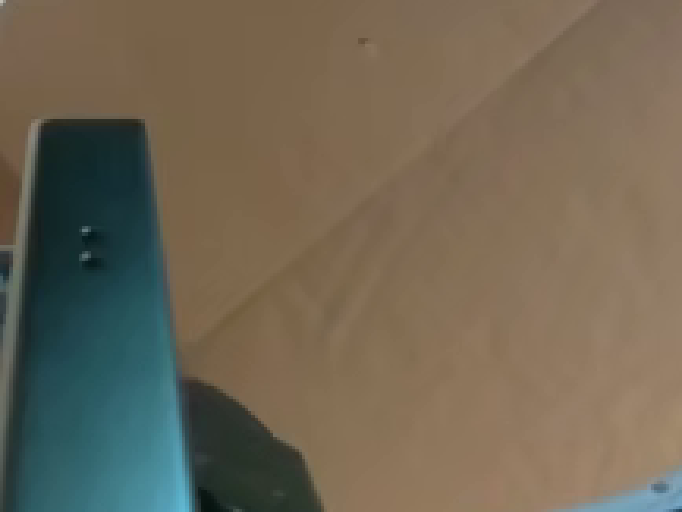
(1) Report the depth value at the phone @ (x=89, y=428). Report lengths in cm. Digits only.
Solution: 8.0
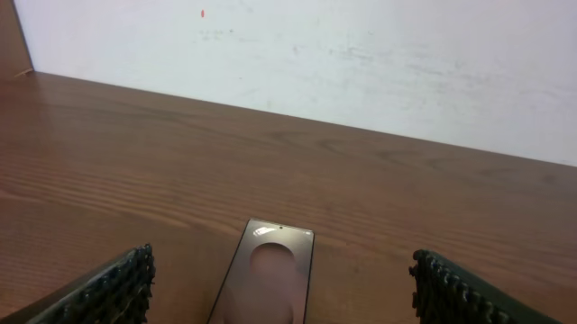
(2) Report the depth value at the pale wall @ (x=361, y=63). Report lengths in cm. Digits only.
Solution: 56.7
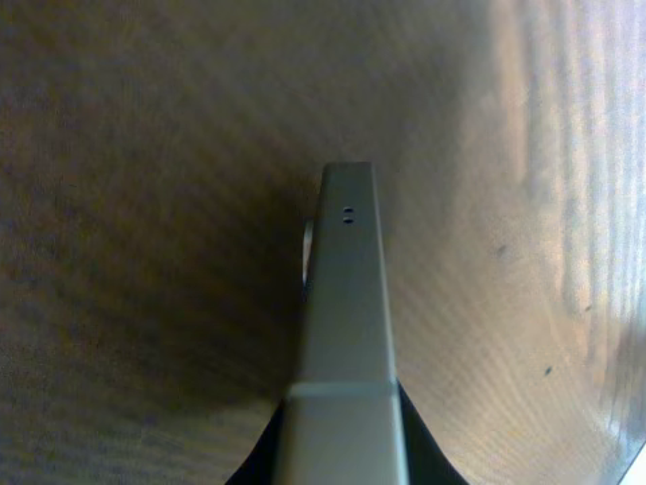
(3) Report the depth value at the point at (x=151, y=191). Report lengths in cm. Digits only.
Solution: 6.5
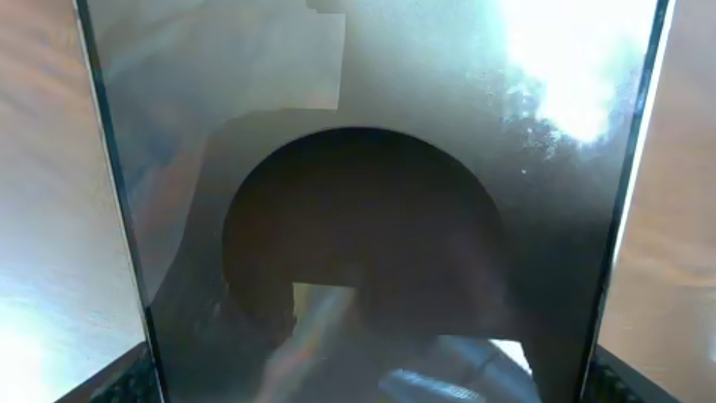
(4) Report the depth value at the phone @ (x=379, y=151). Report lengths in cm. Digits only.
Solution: 8.0
